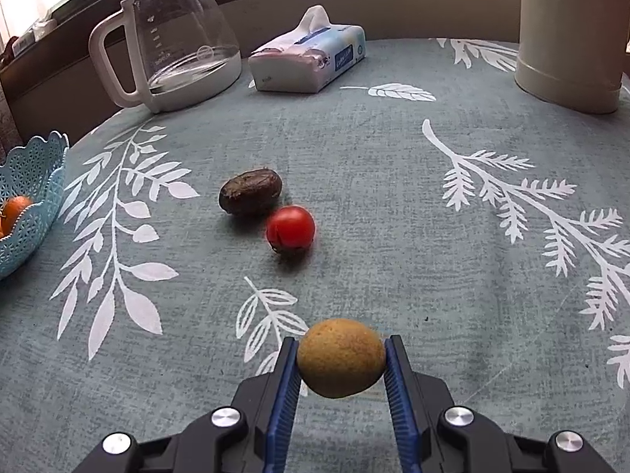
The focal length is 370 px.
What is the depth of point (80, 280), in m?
0.222
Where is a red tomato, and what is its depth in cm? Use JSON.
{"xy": [290, 227], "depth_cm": 19.6}
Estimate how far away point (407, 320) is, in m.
0.168
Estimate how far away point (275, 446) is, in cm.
7.1
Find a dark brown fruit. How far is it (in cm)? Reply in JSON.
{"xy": [254, 192], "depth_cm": 22.2}
